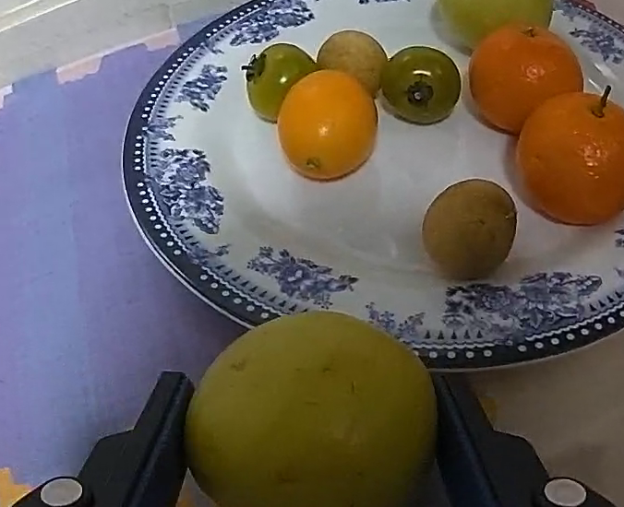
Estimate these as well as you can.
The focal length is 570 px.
1. Which one is farther, camera-wise: the surface at <68, 119> or the surface at <173, 134>?
surface at <68, 119>
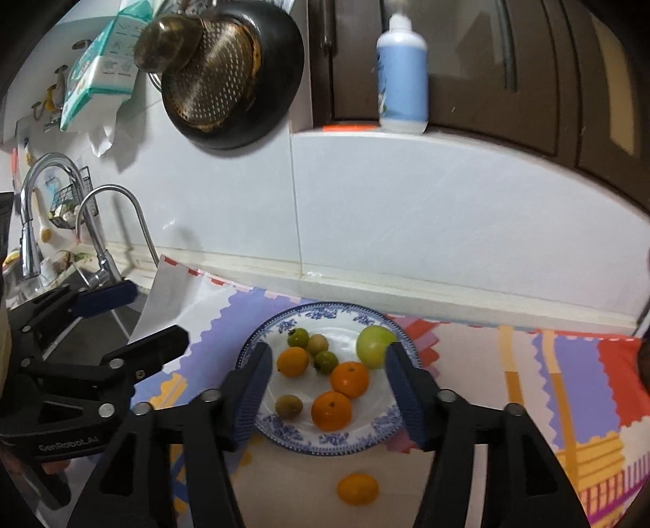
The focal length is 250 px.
2. Which one is farther, camera-wise: the surface at <247, 150> or the surface at <427, 172>?
surface at <247, 150>
